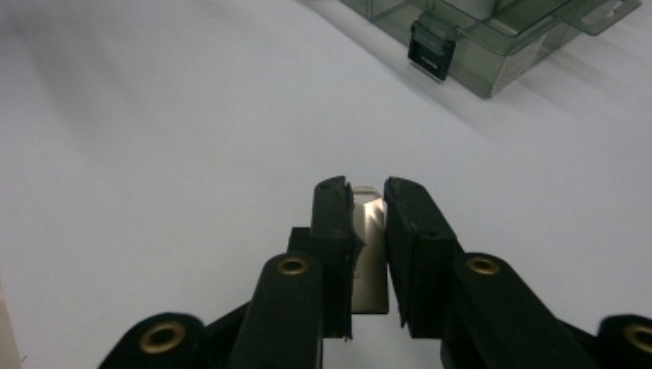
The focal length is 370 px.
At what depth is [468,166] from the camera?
0.18 metres

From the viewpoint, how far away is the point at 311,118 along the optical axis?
0.20 m

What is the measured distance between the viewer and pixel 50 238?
17.1 cm

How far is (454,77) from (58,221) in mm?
215

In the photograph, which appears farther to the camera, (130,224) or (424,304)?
(130,224)

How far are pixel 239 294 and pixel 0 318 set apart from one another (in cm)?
9.6

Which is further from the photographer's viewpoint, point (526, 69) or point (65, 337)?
point (526, 69)

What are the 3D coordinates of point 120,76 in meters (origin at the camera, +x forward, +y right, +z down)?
(0.230, -0.126, -0.067)

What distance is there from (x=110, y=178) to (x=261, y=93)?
0.299 feet

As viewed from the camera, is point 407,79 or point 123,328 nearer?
point 123,328

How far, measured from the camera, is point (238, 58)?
0.23 meters

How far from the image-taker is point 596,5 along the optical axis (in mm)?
182

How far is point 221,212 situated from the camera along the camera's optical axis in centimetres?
17.3

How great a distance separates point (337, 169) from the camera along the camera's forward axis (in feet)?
0.60

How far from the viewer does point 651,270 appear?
0.479 feet

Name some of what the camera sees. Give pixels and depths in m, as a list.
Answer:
- organizer box (477,24): 0.174 m

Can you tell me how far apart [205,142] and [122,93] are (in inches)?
2.77

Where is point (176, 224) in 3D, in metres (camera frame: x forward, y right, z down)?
(0.171, -0.068, 0.018)
